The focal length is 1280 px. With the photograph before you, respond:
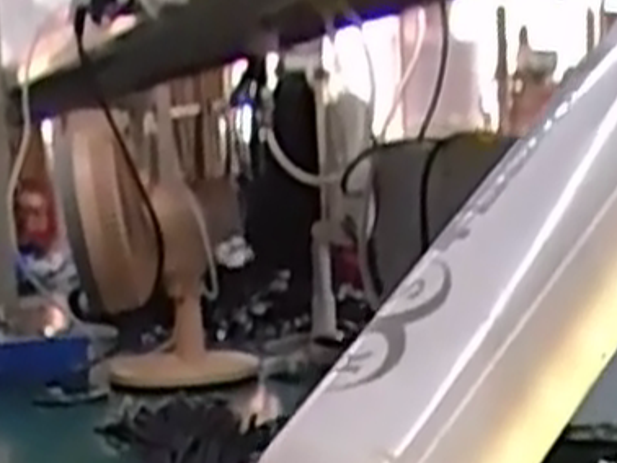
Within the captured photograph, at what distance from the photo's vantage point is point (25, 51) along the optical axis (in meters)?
2.482

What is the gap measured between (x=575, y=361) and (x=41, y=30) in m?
2.412

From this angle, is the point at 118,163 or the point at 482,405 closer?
the point at 482,405

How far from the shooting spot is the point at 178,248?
1.593 m

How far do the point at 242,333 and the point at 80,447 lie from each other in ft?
1.719

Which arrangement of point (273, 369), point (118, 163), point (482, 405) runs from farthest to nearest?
1. point (273, 369)
2. point (118, 163)
3. point (482, 405)

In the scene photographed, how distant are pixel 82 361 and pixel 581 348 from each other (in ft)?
4.946

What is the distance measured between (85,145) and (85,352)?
27.6 centimetres

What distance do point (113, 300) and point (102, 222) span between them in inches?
3.85

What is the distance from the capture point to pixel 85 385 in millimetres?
1568

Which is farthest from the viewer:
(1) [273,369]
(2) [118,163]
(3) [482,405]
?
(1) [273,369]

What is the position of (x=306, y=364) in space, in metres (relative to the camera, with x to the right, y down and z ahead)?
(-0.003, 0.162, 1.562)

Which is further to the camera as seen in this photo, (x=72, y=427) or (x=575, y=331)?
(x=72, y=427)

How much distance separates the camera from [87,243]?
1.483 meters

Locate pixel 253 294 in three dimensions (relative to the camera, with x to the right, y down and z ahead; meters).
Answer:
(-0.089, 0.103, 2.094)

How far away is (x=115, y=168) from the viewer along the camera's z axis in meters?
1.450

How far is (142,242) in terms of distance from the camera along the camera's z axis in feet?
4.962

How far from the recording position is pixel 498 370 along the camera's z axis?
11.7 centimetres

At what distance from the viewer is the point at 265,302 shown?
2.053 meters

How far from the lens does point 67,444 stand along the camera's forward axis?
58.91 inches

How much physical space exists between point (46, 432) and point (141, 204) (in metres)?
0.291

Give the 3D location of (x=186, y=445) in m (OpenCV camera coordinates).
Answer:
(-0.103, 0.182, 1.092)
